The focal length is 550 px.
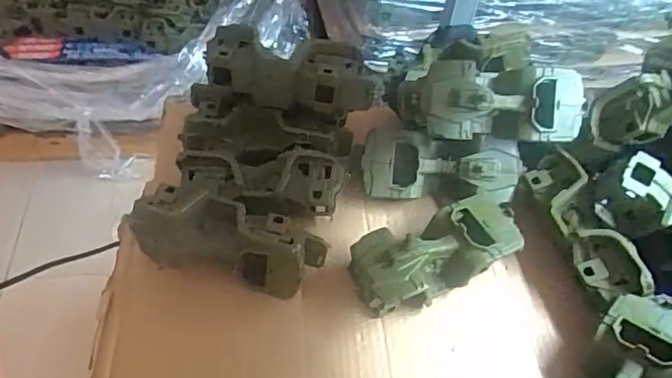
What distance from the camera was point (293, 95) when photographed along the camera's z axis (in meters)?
0.611

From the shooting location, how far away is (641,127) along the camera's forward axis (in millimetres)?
560

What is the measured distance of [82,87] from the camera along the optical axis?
132.7 cm

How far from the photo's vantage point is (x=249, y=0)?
1406 mm

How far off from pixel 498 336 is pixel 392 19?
2.660 feet

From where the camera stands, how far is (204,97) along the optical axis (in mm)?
644

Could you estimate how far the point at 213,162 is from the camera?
22.66 inches

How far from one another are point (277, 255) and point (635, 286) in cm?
33.5

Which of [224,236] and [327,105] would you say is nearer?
[224,236]

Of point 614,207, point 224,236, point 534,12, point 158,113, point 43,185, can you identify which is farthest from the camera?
point 43,185

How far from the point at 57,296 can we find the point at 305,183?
1111 mm

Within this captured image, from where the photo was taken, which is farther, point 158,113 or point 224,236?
point 158,113

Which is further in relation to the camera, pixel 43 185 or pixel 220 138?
pixel 43 185

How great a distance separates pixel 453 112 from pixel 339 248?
0.188m

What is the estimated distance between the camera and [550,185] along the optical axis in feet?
1.965

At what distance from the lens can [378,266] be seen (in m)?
0.520

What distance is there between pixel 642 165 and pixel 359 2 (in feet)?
2.498

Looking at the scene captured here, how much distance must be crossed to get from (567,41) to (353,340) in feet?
3.363

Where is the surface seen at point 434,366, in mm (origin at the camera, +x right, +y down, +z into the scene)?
(91, 166, 514)

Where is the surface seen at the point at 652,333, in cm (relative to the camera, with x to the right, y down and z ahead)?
(27.8, 12.7, 48.4)

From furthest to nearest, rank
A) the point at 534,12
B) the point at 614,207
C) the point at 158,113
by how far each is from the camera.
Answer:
1. the point at 158,113
2. the point at 534,12
3. the point at 614,207

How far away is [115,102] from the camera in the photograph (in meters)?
1.324

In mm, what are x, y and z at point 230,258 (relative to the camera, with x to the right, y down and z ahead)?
(-99, 65, 518)
